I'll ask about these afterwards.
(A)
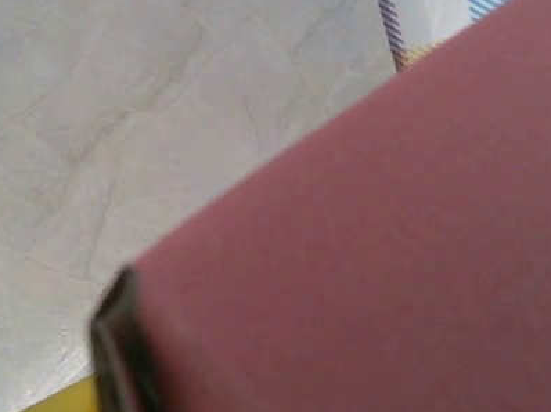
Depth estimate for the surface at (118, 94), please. 33.2 cm.
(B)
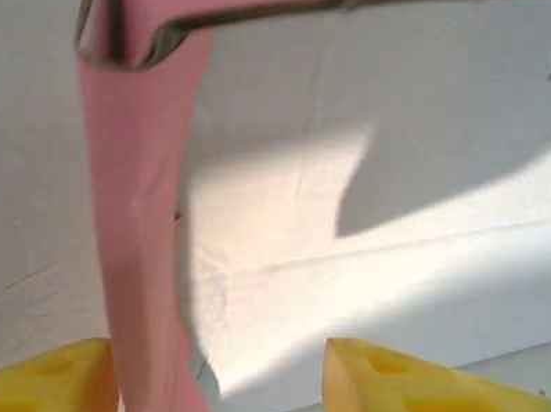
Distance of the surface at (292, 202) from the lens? 16.2 cm.
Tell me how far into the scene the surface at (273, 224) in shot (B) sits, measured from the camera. 16.0 cm.
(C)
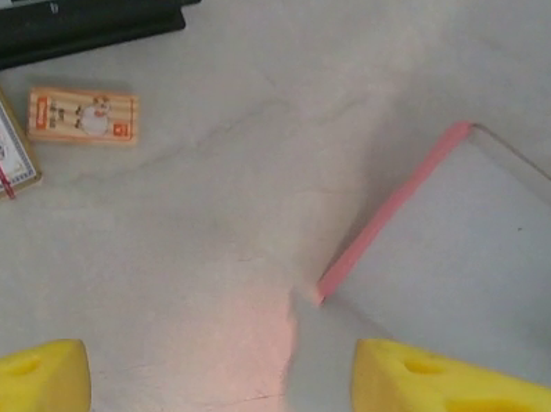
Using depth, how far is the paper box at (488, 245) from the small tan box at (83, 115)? 29.0 cm.
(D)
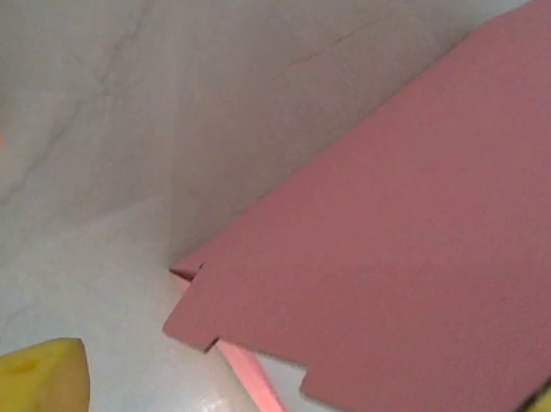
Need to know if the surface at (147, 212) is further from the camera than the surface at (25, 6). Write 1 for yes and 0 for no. 1
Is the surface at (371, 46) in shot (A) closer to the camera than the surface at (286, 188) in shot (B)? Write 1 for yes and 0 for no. 0
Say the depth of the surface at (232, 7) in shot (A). 42.3 cm.
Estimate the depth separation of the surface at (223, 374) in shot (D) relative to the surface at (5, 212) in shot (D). 4.5 cm.
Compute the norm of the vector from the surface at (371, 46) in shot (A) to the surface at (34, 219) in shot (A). 45.5 cm.
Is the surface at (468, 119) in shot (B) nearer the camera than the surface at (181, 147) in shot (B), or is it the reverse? The surface at (181, 147) in shot (B).
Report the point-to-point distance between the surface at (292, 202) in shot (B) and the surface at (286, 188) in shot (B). 0.5 cm.
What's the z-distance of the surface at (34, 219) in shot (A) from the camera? 28.7 cm.
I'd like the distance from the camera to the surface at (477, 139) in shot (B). 19.1 cm.
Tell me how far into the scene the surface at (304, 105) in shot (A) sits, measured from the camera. 50.8 cm.
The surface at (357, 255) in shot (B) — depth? 17.8 cm.
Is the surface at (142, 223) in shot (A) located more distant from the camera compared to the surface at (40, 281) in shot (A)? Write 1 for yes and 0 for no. 1
